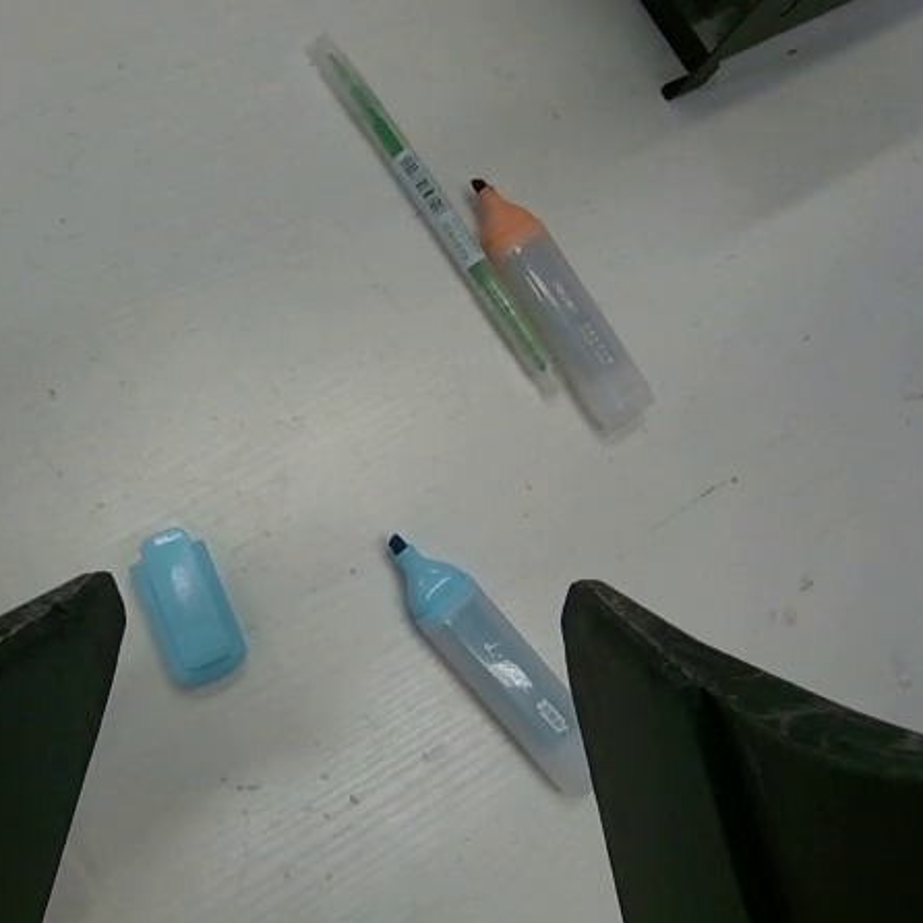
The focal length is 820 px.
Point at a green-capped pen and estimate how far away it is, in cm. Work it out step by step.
Position in the image: (348, 83)
Edge pixels: (317, 40), (550, 375)
Apparent span = sqrt((550 - 317)^2 + (375 - 40)^2) = 408 px
Actual span ≈ 15.1 cm
Distance from the camera = focal length * actual span / apparent span = 820 * 15.1 / 408 = 30.3 cm
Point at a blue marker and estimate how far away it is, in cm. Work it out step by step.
Position in the image: (454, 611)
Edge pixels: (468, 684), (521, 637)
Apparent span = sqrt((521 - 468)^2 + (684 - 637)^2) = 71 px
Actual span ≈ 2.3 cm
Distance from the camera = focal length * actual span / apparent span = 820 * 2.3 / 71 = 26.6 cm
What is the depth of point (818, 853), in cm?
6.5
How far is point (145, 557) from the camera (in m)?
0.239
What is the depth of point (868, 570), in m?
0.316
